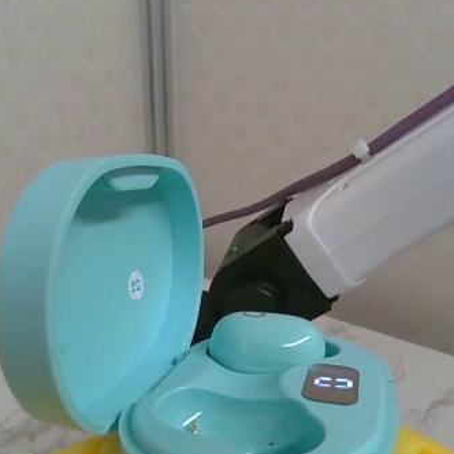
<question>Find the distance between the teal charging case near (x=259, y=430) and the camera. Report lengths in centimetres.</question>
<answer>About 8.0 centimetres.</answer>
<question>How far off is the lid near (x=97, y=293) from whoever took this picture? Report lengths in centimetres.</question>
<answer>About 8.9 centimetres.</answer>
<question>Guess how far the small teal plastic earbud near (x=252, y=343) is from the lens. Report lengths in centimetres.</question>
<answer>About 9.5 centimetres.</answer>
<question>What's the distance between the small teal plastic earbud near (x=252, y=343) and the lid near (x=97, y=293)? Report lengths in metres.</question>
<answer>About 0.028 metres.</answer>
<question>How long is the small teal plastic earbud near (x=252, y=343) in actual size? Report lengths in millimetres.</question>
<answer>About 21 millimetres.</answer>
